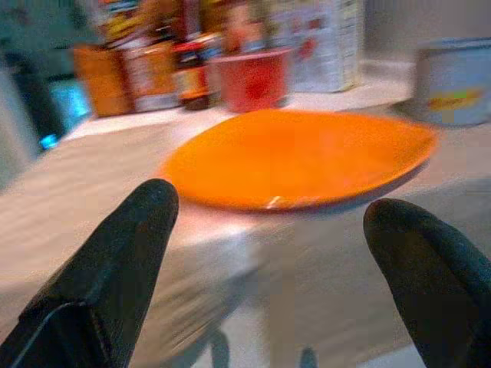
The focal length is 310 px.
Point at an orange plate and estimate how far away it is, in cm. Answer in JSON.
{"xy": [278, 172], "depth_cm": 25.4}
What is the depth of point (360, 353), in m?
0.310
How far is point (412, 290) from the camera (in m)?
0.079
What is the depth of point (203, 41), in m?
0.499
